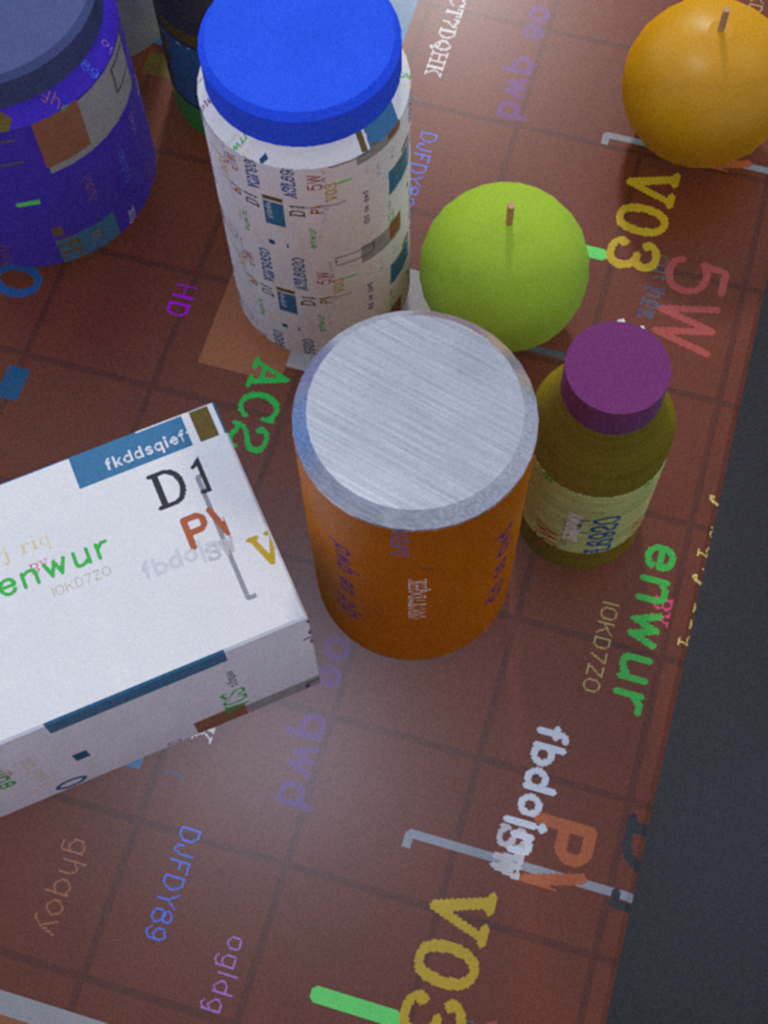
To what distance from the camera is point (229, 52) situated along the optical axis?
405 millimetres

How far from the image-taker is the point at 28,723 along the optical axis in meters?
0.397

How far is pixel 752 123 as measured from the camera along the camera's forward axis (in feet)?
1.679

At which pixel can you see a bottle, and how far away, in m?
(598, 446), 0.410 m

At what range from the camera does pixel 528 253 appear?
1.552 feet

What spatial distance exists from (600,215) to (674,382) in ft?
0.251

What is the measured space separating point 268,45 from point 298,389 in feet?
0.343

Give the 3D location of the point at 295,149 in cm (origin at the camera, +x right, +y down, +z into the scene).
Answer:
(-2.6, -10.6, 41.0)

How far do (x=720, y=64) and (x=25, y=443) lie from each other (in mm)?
283

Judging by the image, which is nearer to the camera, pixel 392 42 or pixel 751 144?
pixel 392 42

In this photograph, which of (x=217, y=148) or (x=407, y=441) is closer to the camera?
(x=407, y=441)

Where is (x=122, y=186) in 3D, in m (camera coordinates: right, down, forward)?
(-0.096, -0.120, 0.518)

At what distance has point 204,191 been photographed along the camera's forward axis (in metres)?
0.550

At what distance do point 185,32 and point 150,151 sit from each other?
0.049 metres

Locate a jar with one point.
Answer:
[310, 160]

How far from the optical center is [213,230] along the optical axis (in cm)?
54.2

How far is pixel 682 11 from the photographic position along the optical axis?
513mm

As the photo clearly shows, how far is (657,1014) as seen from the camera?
1310 millimetres

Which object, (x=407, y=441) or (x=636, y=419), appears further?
(x=636, y=419)
